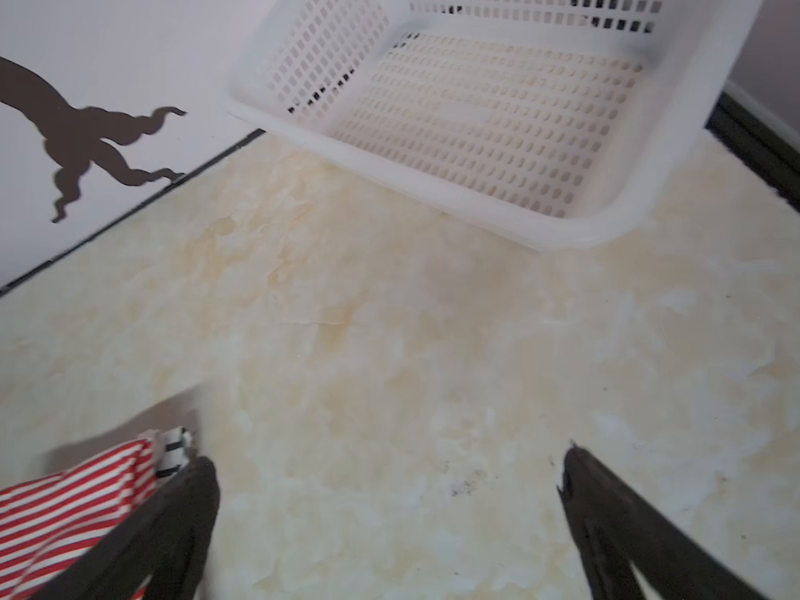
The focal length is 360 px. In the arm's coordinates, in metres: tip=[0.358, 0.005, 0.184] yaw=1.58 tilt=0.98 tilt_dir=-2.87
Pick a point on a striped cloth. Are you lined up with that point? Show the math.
Striped cloth: pixel (39, 523)
Spot straight below the gripper: (478, 465)
Gap right in the image ≈ -0.350 m
Gap up in the image ≈ -0.038 m
Image right, in the arm's axes = (cos(yaw), sin(yaw)) = (cos(1.58), sin(1.58)) = (-0.009, 1.000)
Image up, in the arm's axes = (-sin(yaw), cos(yaw)) = (-1.000, -0.009)
Move = gap right × image right + gap up × image up = -0.350 × (-0.009, 1.000) + (-0.038) × (-1.000, -0.009) = (0.041, -0.350) m
Target = tip + move = (0.358, 0.005) + (0.041, -0.350) = (0.399, -0.345) m
Length of the move = √(0.041² + (-0.350)²) = 0.352 m
Lined up (within 0.02 m)? 0.352 ≥ 0.02, so no
